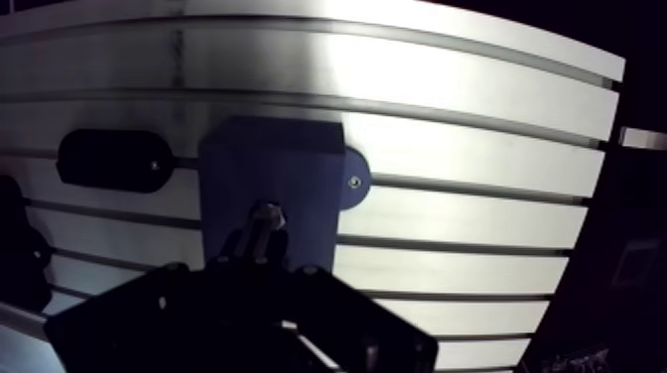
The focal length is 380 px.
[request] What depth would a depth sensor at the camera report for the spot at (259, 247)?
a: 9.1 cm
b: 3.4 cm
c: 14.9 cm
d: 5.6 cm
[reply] c
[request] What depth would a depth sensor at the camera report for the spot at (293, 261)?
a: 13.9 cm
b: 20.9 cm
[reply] b
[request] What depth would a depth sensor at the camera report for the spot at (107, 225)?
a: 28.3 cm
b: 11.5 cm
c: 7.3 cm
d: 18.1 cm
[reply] a
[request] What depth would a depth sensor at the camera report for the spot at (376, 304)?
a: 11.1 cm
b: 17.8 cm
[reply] a
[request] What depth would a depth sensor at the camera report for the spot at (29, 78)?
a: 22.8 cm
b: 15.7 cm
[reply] a
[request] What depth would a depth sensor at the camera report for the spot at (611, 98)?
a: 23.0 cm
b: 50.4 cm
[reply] a
